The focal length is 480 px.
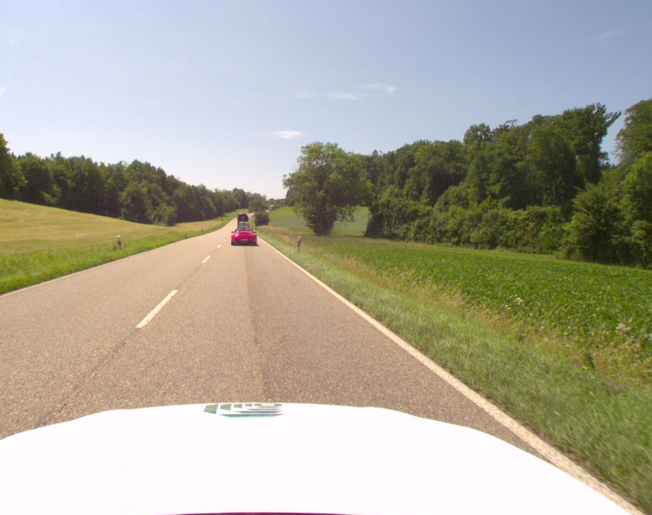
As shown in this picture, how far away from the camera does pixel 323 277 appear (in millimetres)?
13225

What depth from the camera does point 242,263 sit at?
18.4m

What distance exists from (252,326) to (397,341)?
210 centimetres

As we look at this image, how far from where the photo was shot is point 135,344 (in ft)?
19.2

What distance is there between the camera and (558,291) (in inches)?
982

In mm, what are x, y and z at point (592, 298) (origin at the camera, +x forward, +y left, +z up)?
(22858, -10729, -1593)

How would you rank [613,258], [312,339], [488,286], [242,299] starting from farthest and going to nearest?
[613,258], [488,286], [242,299], [312,339]

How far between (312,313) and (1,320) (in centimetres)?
507

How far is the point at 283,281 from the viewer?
42.1ft

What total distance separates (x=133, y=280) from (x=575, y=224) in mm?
61718

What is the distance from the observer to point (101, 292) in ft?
33.1

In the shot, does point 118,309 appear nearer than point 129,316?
No

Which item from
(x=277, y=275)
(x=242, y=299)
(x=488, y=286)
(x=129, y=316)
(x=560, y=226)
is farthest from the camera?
(x=560, y=226)

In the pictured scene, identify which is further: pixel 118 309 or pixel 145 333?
pixel 118 309

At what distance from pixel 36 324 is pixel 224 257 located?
1498 centimetres

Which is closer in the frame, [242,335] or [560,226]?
[242,335]

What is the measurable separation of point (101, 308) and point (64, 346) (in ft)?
9.06

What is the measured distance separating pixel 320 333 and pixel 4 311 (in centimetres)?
558

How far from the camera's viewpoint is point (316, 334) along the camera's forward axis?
267 inches

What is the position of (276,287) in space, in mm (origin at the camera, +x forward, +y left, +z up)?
(11714, 1321, -700)

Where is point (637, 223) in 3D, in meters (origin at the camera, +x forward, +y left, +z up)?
(60.07, -32.91, 3.99)

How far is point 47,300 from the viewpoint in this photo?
884 cm

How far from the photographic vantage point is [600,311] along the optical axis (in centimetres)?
1908
